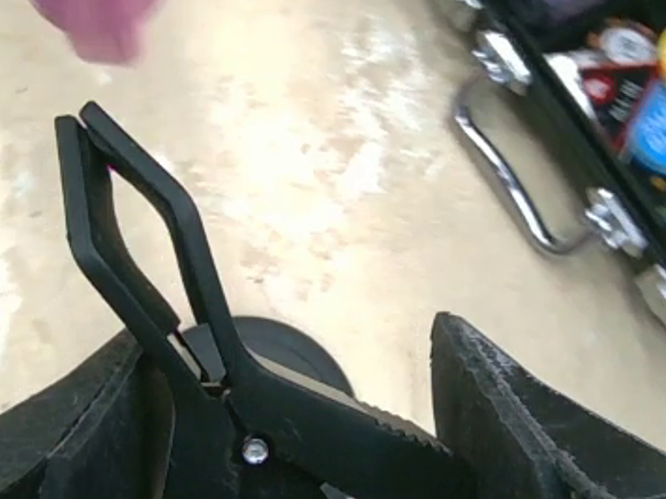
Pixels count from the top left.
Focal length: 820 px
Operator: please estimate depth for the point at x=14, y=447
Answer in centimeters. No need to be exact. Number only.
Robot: 8
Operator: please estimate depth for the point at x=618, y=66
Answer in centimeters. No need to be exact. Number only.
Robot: 42
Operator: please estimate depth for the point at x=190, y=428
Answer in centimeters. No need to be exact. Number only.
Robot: 11
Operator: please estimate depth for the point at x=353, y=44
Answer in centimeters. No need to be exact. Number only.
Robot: 44
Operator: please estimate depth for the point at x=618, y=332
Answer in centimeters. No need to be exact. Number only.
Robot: 40
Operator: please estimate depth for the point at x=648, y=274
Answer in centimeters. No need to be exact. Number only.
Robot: 38
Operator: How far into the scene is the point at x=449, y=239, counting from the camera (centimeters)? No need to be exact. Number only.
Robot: 41
